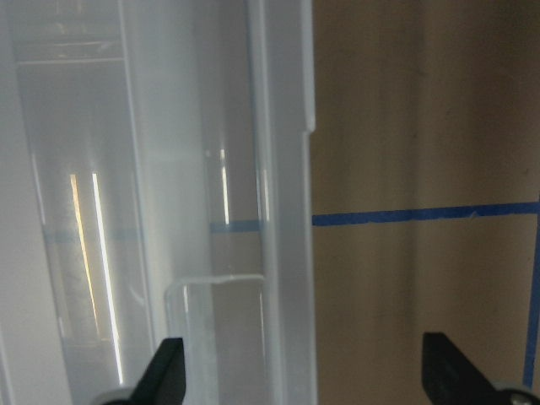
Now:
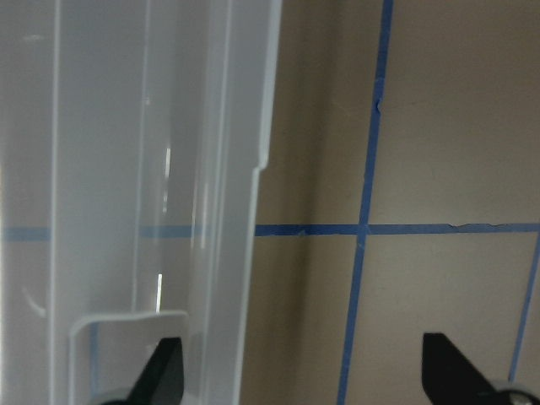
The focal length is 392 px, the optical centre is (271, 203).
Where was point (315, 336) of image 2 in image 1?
[492, 323]
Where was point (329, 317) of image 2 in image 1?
[508, 304]
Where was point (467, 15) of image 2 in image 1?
out of view
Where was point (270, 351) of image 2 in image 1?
hidden
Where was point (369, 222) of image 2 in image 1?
out of view
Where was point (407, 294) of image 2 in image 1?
out of view
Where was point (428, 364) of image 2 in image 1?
on the gripper
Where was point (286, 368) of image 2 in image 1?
hidden
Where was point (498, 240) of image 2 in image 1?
out of view
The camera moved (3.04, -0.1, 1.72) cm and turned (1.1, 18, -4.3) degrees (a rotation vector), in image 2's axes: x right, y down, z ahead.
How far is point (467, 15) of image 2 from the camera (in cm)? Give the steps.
In image 1: out of view, so can't triangulate
Depth by eye: about 35.4 cm
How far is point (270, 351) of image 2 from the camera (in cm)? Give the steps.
In image 1: hidden, so can't triangulate
Depth by eye: about 35.4 cm
